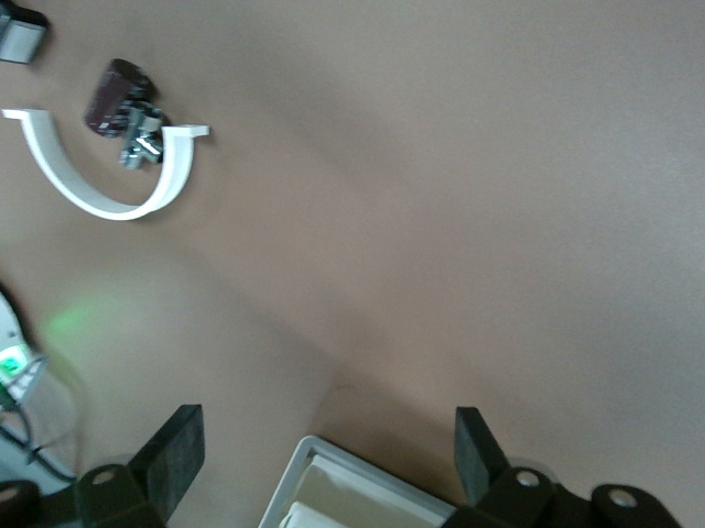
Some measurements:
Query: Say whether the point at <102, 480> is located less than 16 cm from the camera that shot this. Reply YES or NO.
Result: YES.
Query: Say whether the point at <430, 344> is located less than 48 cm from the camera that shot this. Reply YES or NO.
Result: YES.
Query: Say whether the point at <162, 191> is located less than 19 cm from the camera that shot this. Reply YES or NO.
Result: NO.
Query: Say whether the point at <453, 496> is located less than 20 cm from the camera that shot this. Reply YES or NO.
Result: NO.
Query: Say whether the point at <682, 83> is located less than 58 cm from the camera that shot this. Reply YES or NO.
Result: YES.
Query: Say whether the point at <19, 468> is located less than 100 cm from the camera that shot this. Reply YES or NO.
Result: YES.
